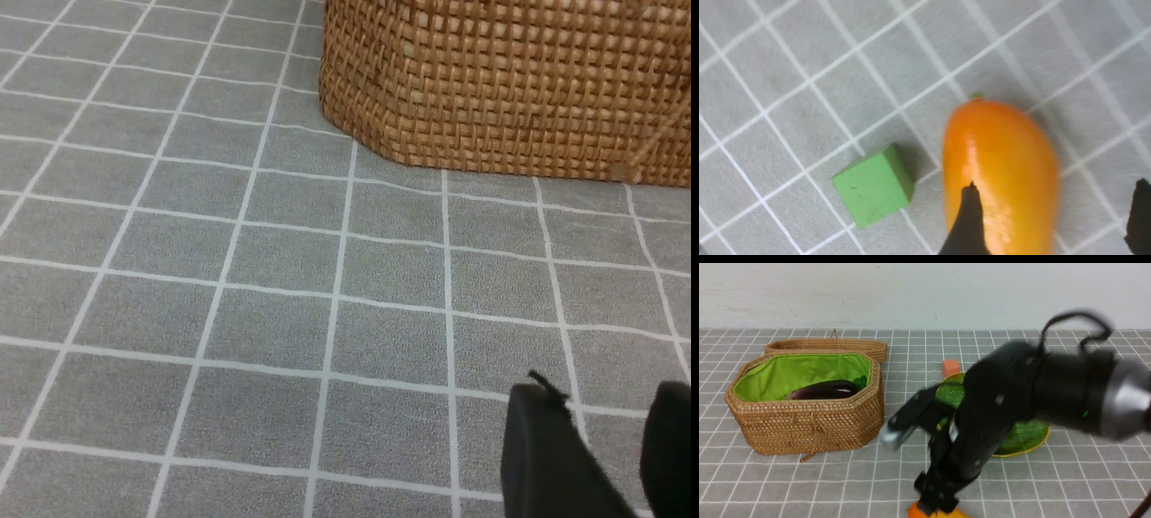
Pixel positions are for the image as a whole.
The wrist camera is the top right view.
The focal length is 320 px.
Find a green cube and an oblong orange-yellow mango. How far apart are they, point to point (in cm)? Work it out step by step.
Green cube: at (874, 184), depth ≈ 18.2 cm
Oblong orange-yellow mango: at (999, 169), depth ≈ 16.0 cm
Gap across the image ≈ 6.7 cm
Depth gap = 18.2 - 16.0 = 2.2 cm
Distance = √(gap across the image² + depth gap²) = √(6.7² + 2.2²) = 7.1 cm
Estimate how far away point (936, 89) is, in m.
0.214
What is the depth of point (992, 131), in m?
0.165
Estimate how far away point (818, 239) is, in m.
0.225
